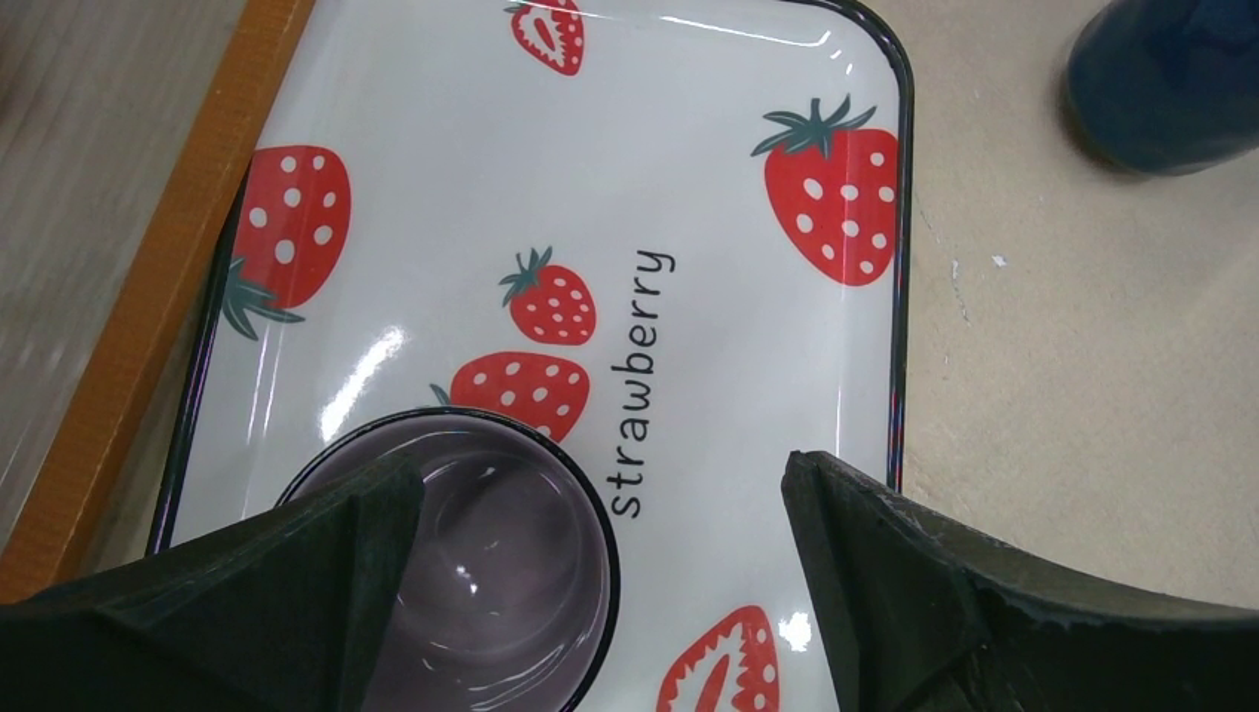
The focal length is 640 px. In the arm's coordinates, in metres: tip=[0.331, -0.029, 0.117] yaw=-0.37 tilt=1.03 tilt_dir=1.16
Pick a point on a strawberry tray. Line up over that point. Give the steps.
Strawberry tray: pixel (575, 199)
Going straight down, the gripper lands at: (601, 479)
Gap right in the image: about -0.012 m
Gap up in the image: about 0.113 m
Image right, in the arm's axes = (cos(yaw), sin(yaw)) = (cos(-0.37), sin(-0.37)) = (0.932, -0.362)
Image up, in the arm's axes = (-sin(yaw), cos(yaw)) = (0.362, 0.932)
Move = gap right * image right + gap up * image up = -0.012 * (0.932, -0.362) + 0.113 * (0.362, 0.932) = (0.030, 0.110) m
Target = tip + move = (0.331, -0.029) + (0.030, 0.110) = (0.361, 0.081) m
Distance to move = sqrt(0.030^2 + 0.110^2) = 0.114 m
Lined up before moving (within 0.02 m)? 0.114 >= 0.02, so no
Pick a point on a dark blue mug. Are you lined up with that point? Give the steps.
Dark blue mug: pixel (1164, 55)
Going straight down, the gripper lands at: (601, 479)
Gap right in the image: about 0.208 m
Gap up in the image: about 0.153 m
Image right, in the arm's axes = (cos(yaw), sin(yaw)) = (cos(-0.37), sin(-0.37)) = (0.932, -0.362)
Image up, in the arm's axes = (-sin(yaw), cos(yaw)) = (0.362, 0.932)
Move = gap right * image right + gap up * image up = 0.208 * (0.932, -0.362) + 0.153 * (0.362, 0.932) = (0.249, 0.067) m
Target = tip + move = (0.331, -0.029) + (0.249, 0.067) = (0.580, 0.038) m
Distance to move = sqrt(0.249^2 + 0.067^2) = 0.258 m
Lined up (within 0.02 m)? 0.258 >= 0.02, so no
